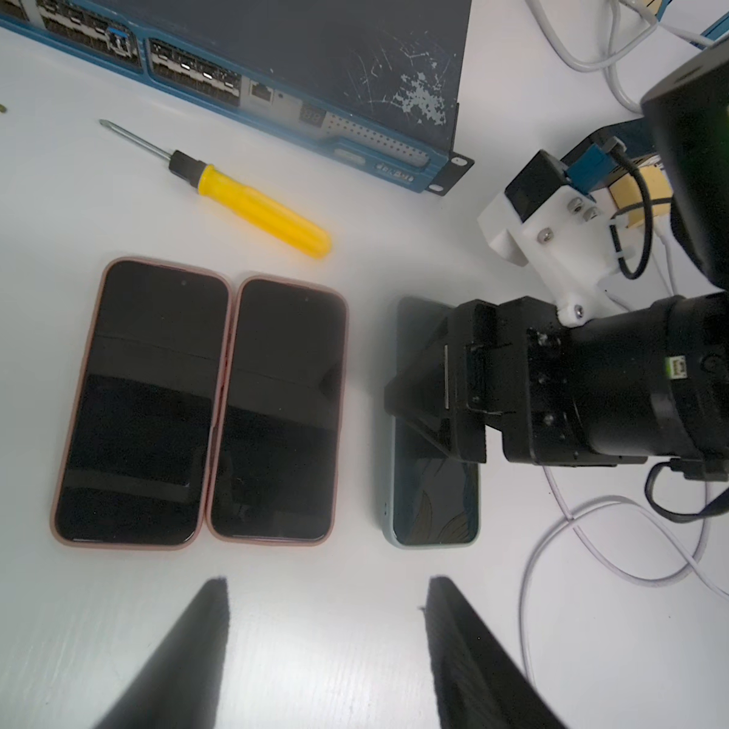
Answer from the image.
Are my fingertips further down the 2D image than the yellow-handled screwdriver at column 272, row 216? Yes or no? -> Yes
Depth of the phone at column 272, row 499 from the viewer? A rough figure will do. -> 9 inches
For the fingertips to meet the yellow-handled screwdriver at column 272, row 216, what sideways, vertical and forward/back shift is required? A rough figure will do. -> Left 1 inch; up 2 inches; forward 9 inches
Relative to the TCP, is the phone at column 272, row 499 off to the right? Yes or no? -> No
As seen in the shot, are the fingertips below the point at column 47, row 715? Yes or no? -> No
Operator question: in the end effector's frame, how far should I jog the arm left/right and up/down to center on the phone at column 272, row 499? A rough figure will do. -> Left 1 inch; down 3 inches
